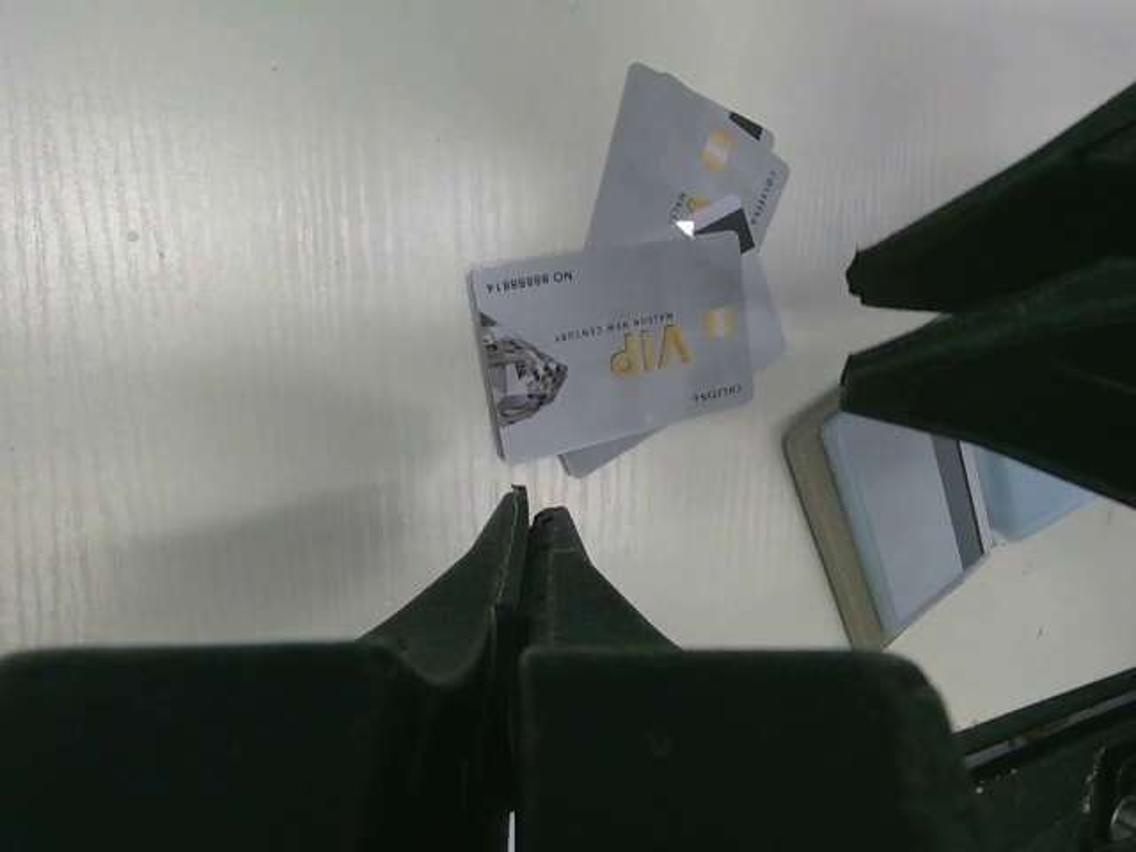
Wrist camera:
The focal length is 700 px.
What would you say the width of the credit card at pixel (616, 341) is in millimeters? Return JSON. -> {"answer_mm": 54}
If I'm looking through this camera, how far away is the credit card at pixel (616, 341) in millimeters? Return JSON. -> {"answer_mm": 202}
